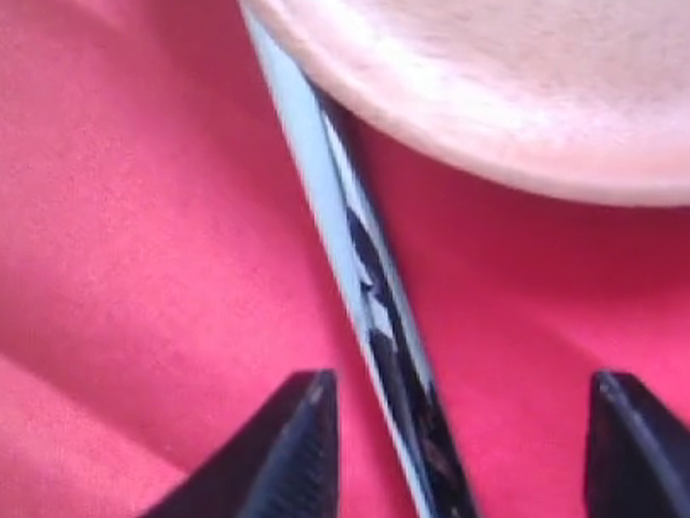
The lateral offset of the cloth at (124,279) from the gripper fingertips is 58 millimeters left.
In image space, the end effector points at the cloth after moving up.
